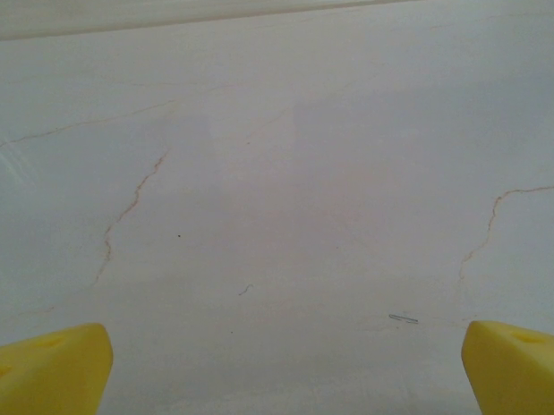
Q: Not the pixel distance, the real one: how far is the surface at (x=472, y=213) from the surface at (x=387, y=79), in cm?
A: 14.5
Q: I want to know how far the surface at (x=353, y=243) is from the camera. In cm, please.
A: 18.5
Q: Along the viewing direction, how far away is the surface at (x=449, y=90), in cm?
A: 27.2
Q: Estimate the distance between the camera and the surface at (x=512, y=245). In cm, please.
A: 17.9
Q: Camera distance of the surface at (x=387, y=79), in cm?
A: 28.8
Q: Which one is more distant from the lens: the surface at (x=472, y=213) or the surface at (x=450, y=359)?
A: surface at (x=472, y=213)
